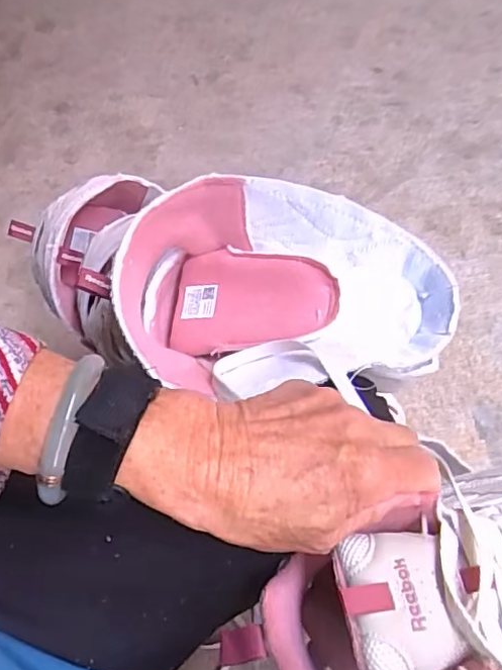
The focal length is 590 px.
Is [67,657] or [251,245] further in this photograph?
[251,245]

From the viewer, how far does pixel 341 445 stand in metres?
0.251

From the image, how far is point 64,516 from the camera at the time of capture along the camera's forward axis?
30.5 cm

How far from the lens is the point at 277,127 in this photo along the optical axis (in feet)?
3.319

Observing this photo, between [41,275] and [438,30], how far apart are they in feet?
3.153

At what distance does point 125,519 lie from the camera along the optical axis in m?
0.304

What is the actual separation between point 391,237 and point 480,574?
0.679 ft

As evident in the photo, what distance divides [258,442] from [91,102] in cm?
96.4

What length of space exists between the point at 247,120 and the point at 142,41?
0.285 metres

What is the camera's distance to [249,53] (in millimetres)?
1106

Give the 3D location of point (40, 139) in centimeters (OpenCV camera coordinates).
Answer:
(-36.4, -33.7, 100.8)

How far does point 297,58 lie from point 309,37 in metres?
0.080

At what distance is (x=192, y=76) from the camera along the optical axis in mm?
1076

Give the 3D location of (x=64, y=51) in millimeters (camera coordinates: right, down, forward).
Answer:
(-356, -540, 1112)

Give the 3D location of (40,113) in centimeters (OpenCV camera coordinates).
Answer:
(-37.5, -39.4, 103.9)

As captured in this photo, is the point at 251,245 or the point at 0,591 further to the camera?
the point at 251,245

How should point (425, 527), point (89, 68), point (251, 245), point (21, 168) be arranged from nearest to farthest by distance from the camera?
point (425, 527), point (251, 245), point (21, 168), point (89, 68)

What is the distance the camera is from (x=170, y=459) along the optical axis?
0.792ft

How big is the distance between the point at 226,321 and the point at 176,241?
69mm

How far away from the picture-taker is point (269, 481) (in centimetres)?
24.4

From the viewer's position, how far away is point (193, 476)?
0.797 feet

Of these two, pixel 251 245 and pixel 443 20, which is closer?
pixel 251 245

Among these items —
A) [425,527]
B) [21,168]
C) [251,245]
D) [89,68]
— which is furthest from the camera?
[89,68]
